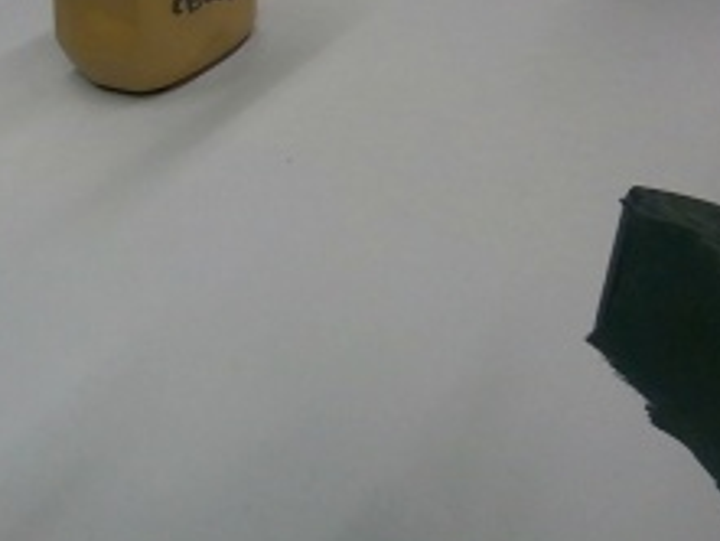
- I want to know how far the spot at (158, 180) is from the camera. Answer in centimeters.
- The distance between the lens and the spot at (158, 180) is 22.9 cm.
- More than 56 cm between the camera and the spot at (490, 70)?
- no
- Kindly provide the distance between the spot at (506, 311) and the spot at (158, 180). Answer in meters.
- From the spot at (506, 311) to the spot at (158, 180) it is 0.118 m.
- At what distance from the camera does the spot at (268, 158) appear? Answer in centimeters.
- The distance between the lens and the spot at (268, 158) is 23.6 cm.
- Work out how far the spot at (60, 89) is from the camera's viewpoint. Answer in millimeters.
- From where the picture was taken, the spot at (60, 89) is about 274 mm away.
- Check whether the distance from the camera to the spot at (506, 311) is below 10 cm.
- no
